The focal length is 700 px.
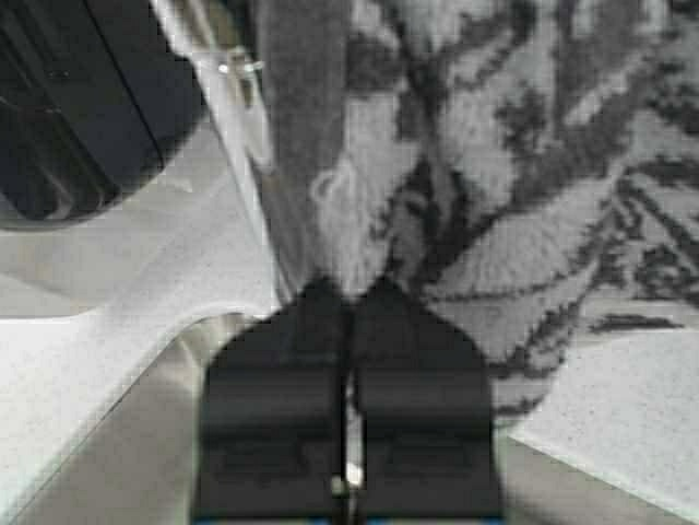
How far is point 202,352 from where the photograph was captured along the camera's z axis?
438 mm

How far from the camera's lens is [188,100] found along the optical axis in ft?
1.171

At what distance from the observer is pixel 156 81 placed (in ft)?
1.102

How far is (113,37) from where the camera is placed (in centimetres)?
31.1

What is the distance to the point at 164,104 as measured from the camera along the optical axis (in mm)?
343

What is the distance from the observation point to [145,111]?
0.334 metres

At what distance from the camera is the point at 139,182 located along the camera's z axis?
353 millimetres

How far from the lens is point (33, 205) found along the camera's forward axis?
11.93 inches
